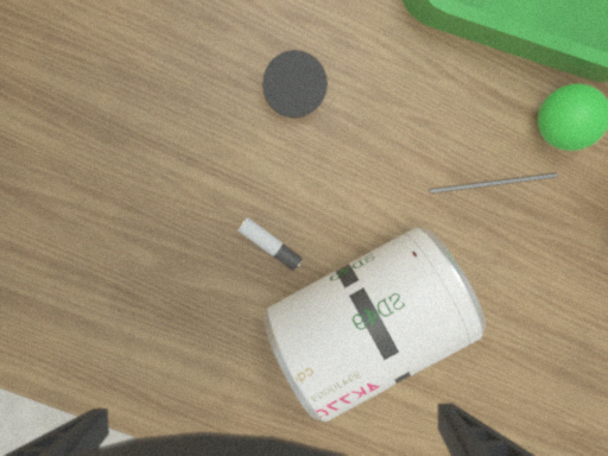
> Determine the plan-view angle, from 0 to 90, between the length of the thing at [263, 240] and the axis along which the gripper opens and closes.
Approximately 39°.
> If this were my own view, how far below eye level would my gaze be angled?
Approximately 80°.
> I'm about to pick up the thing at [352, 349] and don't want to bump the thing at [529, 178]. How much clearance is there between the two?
Approximately 0.029 m.
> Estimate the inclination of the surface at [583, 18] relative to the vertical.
Approximately 90°.
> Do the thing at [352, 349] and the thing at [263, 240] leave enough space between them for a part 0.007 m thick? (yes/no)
Yes.
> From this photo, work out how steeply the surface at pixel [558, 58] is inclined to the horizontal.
Approximately 90°.
